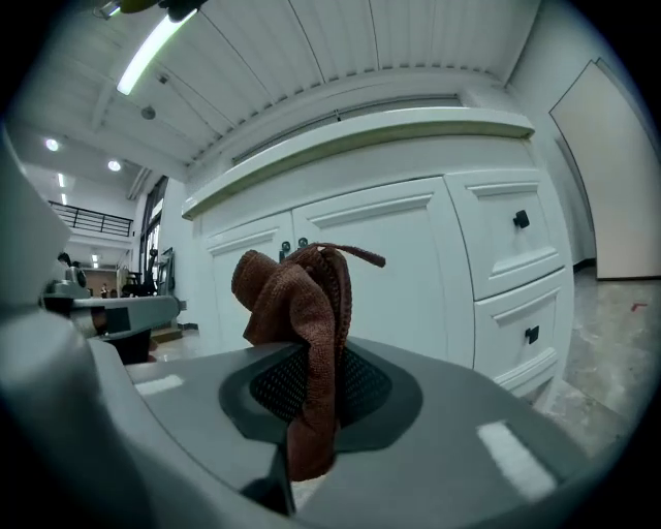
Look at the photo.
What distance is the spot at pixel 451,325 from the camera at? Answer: 20.7cm
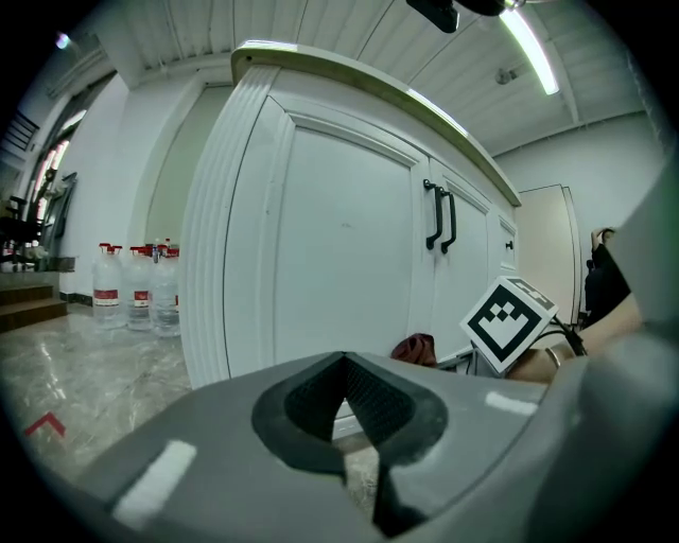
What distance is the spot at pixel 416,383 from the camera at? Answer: 6.2cm
